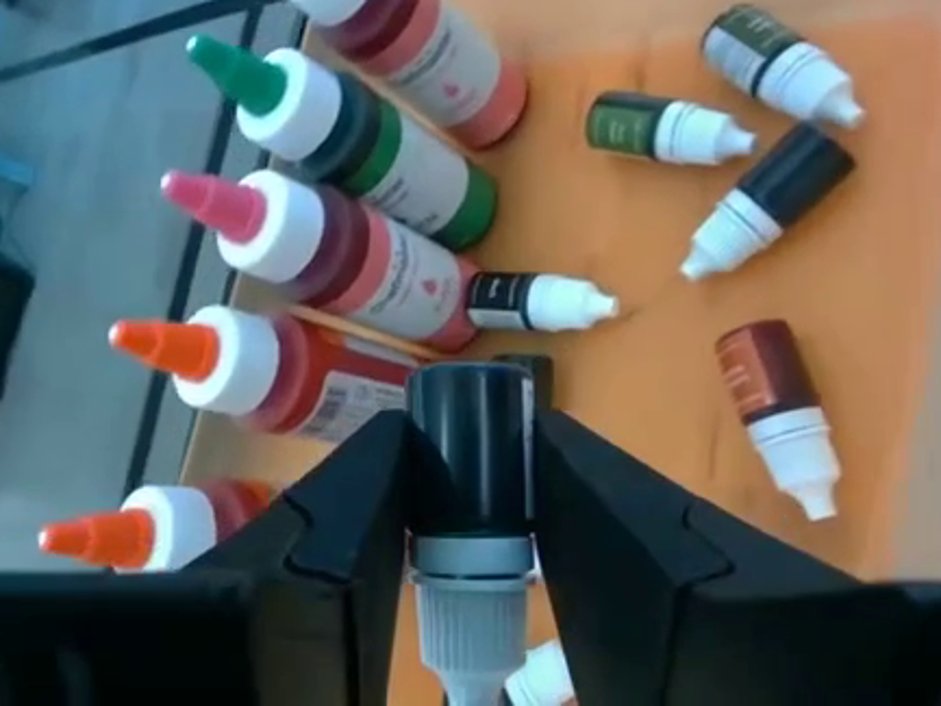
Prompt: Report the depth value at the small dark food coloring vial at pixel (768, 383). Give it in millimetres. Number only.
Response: 172

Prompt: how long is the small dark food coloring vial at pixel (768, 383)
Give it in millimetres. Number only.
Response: 48

